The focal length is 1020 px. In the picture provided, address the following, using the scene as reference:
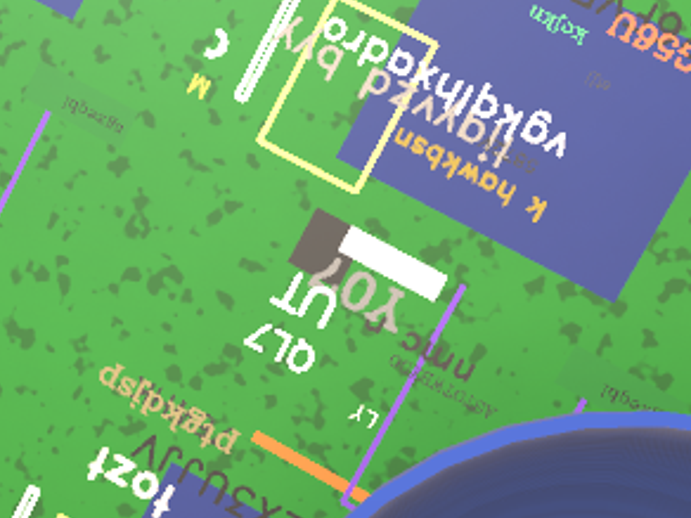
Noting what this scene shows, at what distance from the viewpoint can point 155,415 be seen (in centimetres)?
26.8

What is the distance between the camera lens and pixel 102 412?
268 mm

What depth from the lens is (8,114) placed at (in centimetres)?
26.3

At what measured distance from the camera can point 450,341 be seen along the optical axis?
0.267 m

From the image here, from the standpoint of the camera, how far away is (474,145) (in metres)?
0.263

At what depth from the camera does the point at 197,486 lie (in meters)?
0.270
